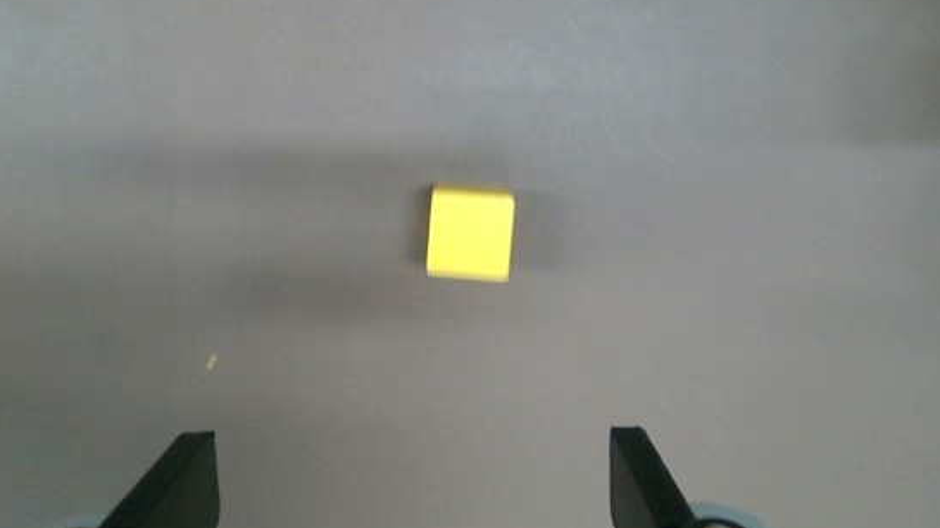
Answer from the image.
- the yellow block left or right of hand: right
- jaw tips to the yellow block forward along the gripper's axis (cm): 24.0
